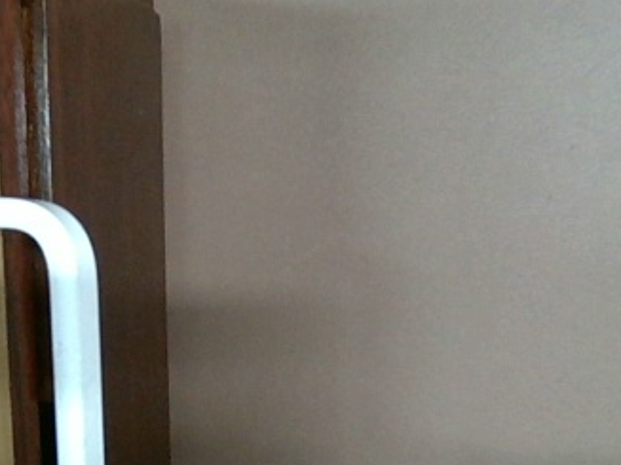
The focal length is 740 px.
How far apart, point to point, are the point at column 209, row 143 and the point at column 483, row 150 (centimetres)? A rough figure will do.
11 cm
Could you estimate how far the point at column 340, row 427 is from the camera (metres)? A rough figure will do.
0.32 m
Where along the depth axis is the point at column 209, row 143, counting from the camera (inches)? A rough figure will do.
13 in
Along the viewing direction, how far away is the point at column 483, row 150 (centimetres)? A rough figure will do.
31 cm
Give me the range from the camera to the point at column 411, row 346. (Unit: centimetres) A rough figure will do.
31 cm
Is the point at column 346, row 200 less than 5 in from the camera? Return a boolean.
false
